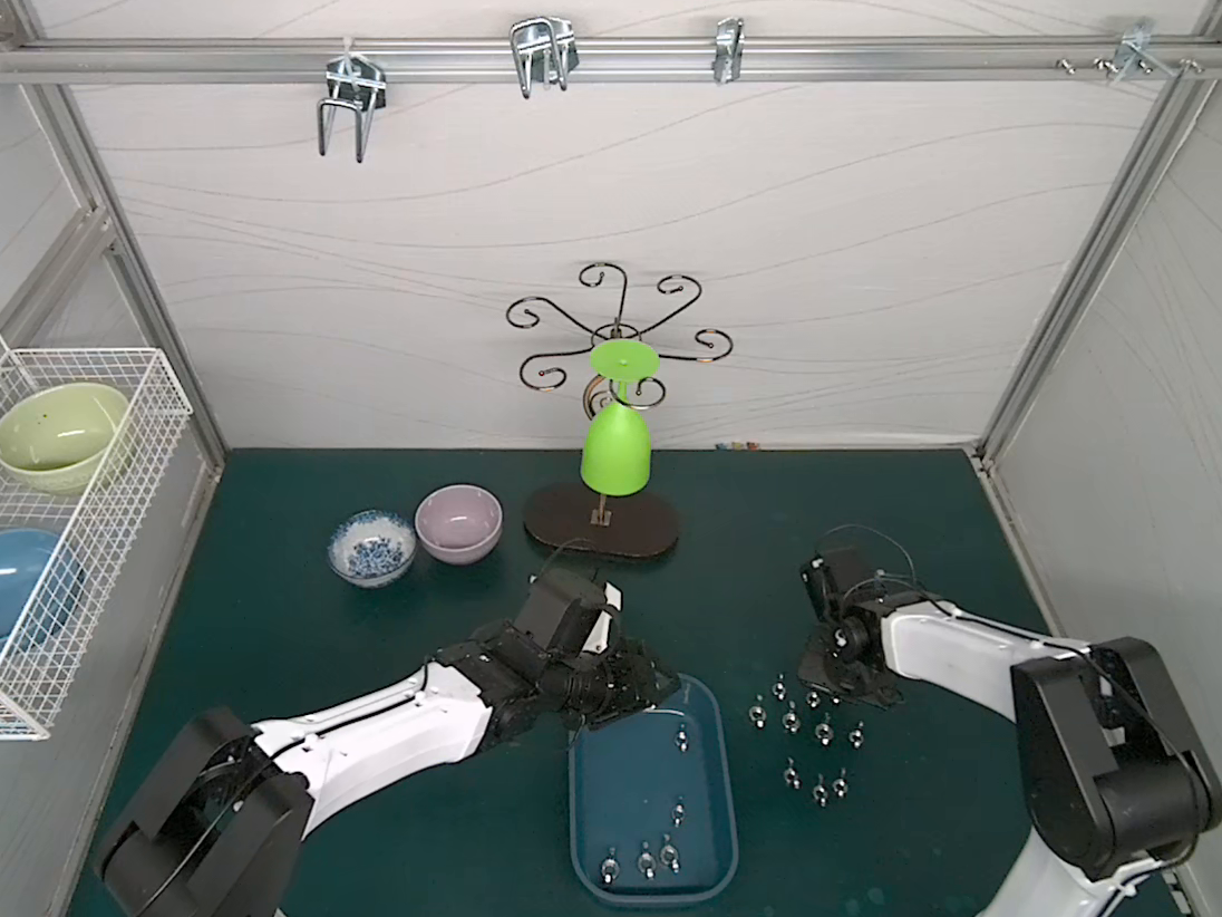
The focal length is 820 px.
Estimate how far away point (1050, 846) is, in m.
0.525
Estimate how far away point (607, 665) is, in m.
0.764
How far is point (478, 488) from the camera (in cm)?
111.3
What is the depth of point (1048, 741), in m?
0.506
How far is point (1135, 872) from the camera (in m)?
0.524
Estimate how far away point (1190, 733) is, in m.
0.508
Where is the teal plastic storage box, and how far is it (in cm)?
(655, 790), 89.6 cm
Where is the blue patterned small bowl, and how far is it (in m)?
(368, 550), 1.104 m
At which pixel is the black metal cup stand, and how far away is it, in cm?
(613, 511), 113.7 cm
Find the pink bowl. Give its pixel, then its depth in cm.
(461, 524), 110.3 cm
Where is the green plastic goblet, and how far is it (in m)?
(617, 437), 0.927 m
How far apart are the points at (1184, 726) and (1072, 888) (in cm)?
12.9
